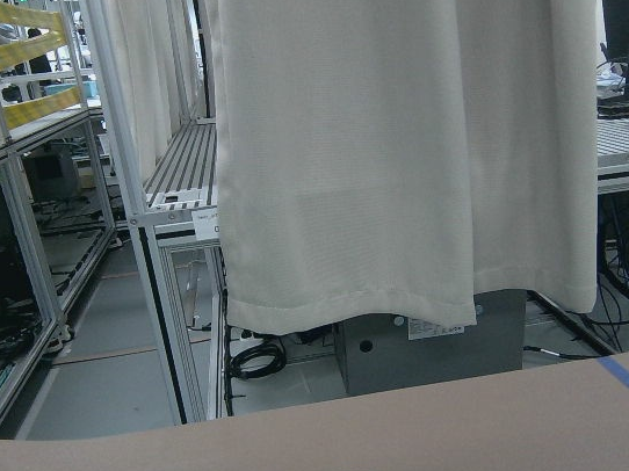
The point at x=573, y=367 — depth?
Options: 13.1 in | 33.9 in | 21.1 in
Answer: 13.1 in
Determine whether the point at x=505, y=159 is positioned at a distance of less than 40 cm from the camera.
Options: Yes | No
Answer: No
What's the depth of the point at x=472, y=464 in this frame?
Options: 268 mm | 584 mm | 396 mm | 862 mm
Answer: 268 mm
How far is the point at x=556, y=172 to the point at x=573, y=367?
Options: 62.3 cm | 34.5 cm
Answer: 62.3 cm
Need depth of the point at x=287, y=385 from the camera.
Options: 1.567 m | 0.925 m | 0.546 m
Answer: 1.567 m
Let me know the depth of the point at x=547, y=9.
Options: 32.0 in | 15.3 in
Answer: 32.0 in
